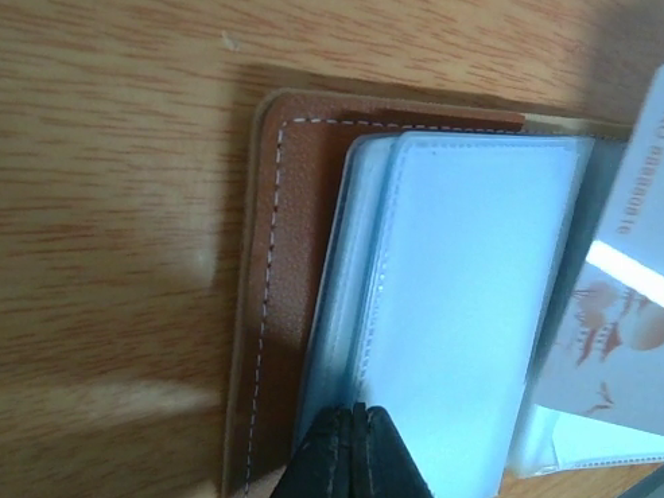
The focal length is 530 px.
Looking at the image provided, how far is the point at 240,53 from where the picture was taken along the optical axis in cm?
7.0

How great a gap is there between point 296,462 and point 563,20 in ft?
0.324

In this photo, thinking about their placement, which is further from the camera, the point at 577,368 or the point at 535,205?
the point at 577,368

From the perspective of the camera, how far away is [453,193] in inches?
3.41

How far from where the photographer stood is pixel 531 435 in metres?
0.135

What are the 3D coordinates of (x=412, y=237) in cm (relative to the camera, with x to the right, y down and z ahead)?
(1.3, -0.2, 8.4)

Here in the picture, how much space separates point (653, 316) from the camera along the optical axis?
0.114m

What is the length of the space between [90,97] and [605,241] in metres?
0.100

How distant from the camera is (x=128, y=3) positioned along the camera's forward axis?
0.198 ft

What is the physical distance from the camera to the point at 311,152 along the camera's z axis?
0.077 meters

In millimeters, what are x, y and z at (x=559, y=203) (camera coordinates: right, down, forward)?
(47, -9, 107)

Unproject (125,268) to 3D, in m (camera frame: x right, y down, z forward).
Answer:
(-0.027, 0.003, 0.070)

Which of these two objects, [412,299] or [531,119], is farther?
[531,119]

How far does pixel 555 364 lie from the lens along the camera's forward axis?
12.3 centimetres

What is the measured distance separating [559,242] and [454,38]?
51mm

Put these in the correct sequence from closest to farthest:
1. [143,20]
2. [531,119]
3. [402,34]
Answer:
[143,20] < [402,34] < [531,119]

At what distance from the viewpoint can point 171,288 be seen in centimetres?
7.5

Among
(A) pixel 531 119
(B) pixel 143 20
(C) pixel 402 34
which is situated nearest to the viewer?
(B) pixel 143 20

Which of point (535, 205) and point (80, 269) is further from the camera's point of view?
point (535, 205)

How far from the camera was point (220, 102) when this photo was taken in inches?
2.77

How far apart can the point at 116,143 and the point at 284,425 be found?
0.054 m
